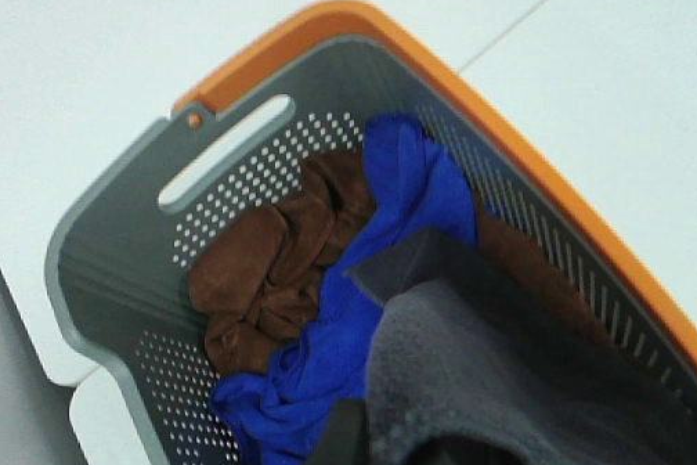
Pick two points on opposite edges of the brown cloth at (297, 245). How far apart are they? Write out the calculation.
True size ≈ 17.6 cm
Edges: (205, 342), (364, 175)
Size in the image = √((364 − 205)² + (342 − 175)²) = 231 px
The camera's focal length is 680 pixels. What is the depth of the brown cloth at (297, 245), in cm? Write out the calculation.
Distance from the camera = focal length × true size ÷ size in the image = 680 × 17.6 ÷ 231 = 51.8 cm
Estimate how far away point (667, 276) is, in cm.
49.6
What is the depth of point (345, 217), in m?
0.52
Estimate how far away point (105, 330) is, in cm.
43.6
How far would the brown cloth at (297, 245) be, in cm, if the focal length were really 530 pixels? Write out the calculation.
Distance from the camera = focal length × true size ÷ size in the image = 530 × 17.6 ÷ 231 = 40.4 cm
